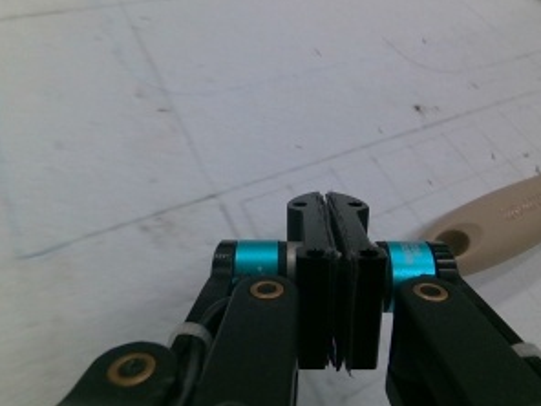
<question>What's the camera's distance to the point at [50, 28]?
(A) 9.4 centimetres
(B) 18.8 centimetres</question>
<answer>B</answer>
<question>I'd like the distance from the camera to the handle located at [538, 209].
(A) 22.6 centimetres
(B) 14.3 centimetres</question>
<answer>B</answer>
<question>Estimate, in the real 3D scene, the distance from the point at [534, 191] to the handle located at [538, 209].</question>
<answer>0.9 centimetres</answer>
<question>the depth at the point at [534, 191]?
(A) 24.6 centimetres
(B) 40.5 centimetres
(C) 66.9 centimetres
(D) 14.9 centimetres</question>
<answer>D</answer>
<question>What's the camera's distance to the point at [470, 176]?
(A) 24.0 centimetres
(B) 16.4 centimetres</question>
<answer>B</answer>
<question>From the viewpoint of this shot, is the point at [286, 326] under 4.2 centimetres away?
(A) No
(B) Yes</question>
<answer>A</answer>
